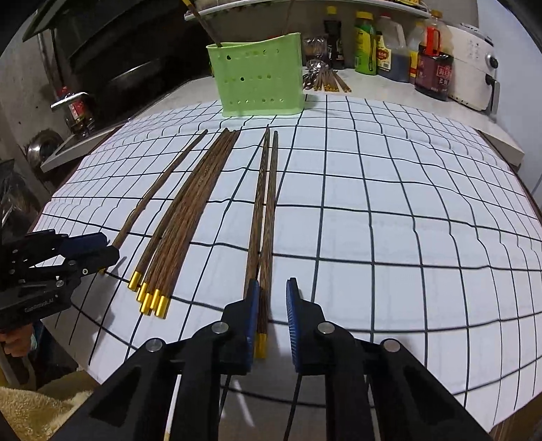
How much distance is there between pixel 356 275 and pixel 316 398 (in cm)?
8.4

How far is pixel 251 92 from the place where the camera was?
304 millimetres

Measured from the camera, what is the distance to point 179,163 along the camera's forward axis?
0.259 m

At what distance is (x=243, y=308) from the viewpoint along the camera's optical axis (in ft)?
0.297

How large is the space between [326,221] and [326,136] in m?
0.142

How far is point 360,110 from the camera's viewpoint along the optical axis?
0.318 meters

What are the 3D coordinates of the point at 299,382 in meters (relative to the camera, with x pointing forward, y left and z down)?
(0.096, -0.016, 0.090)

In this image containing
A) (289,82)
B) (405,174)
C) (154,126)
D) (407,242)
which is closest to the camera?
(407,242)

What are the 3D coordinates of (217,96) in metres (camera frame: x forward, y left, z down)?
(0.475, 0.136, -0.318)

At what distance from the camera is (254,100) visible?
0.316m

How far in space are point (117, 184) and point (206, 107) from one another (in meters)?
0.258

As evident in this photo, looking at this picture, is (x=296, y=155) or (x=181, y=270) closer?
(x=181, y=270)

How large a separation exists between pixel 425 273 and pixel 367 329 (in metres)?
0.063

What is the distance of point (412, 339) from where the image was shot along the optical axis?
9.9 cm

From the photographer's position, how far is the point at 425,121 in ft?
0.970

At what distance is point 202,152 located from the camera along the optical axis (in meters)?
0.270

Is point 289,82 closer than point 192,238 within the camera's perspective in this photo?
No

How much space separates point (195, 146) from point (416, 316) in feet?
1.038

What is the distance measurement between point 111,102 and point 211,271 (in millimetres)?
877

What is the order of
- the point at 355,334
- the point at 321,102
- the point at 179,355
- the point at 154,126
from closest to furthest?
1. the point at 179,355
2. the point at 355,334
3. the point at 321,102
4. the point at 154,126

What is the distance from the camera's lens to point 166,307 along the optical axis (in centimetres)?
13.3

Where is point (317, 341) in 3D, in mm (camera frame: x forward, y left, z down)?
(70, -17, 45)

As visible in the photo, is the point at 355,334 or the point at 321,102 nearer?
the point at 355,334
